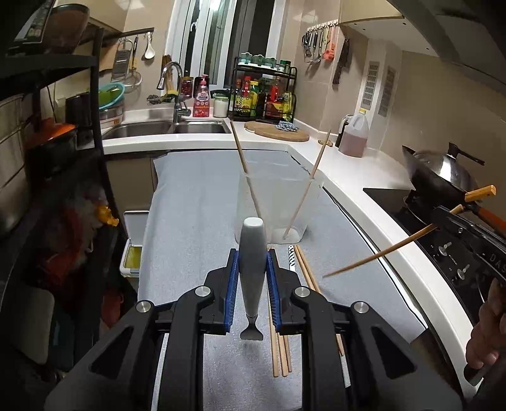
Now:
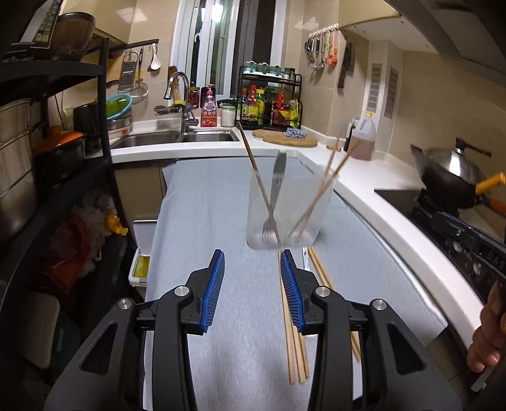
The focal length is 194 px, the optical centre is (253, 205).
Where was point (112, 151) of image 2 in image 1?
[104, 142]
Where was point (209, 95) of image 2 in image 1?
[203, 86]
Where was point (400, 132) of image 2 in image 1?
[394, 131]
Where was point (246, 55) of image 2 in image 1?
[242, 46]
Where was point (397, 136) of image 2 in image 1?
[390, 134]
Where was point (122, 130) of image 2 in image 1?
[114, 119]
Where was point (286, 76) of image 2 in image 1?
[281, 69]
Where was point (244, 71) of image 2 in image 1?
[239, 62]
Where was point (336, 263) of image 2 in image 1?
[321, 260]
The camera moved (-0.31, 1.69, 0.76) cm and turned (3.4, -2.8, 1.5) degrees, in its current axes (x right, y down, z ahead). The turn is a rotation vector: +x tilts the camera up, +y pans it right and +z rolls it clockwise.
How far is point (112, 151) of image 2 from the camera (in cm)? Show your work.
In image 1: (104, 142)
Lens distortion: too large to triangulate
Estimated depth ≈ 67.6 cm
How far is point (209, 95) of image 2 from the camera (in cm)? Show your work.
In image 1: (203, 86)
Lens distortion: too large to triangulate
Estimated depth ≈ 106.1 cm
